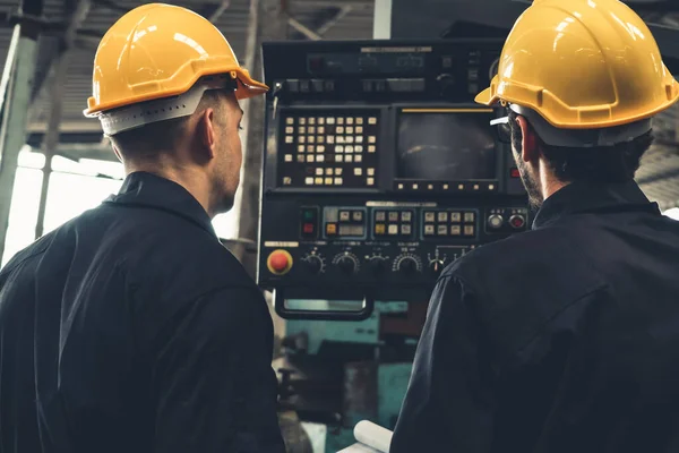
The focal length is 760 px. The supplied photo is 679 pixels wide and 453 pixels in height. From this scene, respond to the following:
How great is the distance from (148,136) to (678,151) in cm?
665

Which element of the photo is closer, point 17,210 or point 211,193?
point 211,193

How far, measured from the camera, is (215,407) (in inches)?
33.9

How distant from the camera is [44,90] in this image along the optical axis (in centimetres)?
709

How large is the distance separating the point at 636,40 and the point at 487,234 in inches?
23.2

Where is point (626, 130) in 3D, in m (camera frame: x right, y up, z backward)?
(0.37, 0.12, -0.97)

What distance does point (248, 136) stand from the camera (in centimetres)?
416

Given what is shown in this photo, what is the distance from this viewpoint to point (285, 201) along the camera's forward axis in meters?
1.56

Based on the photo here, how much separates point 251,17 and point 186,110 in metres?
3.58

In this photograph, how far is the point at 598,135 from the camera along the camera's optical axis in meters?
0.95

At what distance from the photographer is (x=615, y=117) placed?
3.14 ft

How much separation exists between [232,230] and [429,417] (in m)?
3.26

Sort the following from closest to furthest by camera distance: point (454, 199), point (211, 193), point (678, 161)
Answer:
point (211, 193) < point (454, 199) < point (678, 161)

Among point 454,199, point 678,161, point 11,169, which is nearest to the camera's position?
point 454,199

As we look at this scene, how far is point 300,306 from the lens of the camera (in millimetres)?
1911

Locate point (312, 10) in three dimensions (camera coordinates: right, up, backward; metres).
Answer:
(-0.19, 1.56, -5.46)

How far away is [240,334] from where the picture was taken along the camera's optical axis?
34.9 inches

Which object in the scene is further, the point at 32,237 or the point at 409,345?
the point at 32,237

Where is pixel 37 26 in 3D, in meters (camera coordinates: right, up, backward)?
(-1.26, 0.83, -3.15)

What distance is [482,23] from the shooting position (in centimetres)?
163

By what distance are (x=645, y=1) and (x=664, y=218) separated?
130 cm

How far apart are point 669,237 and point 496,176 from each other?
654 millimetres

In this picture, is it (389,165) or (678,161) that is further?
(678,161)
